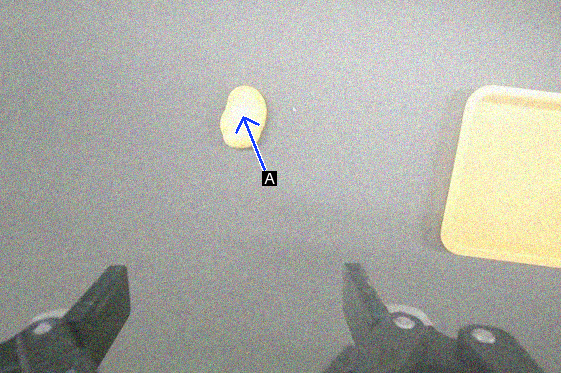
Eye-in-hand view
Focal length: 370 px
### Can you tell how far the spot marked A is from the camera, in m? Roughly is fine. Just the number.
0.53

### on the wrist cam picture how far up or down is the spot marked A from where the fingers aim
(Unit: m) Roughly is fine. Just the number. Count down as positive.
-0.08

